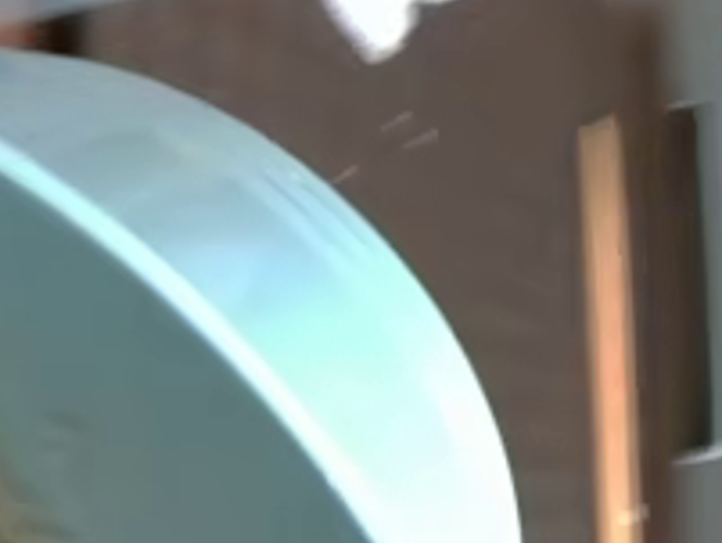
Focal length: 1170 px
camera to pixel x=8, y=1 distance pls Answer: 9.3 in.
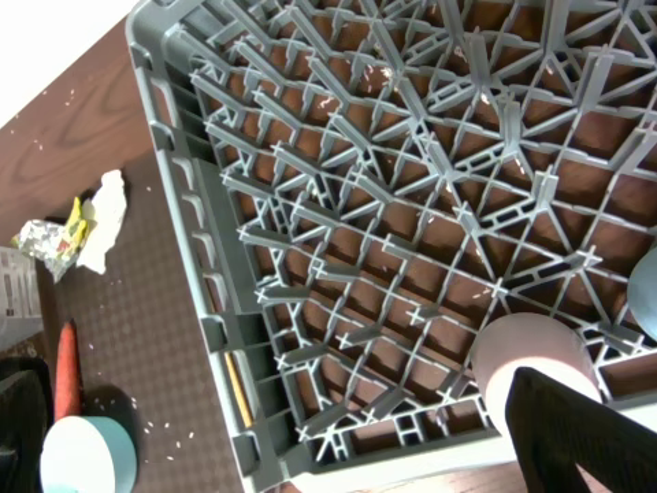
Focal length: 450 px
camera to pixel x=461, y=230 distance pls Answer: 14.7 in.
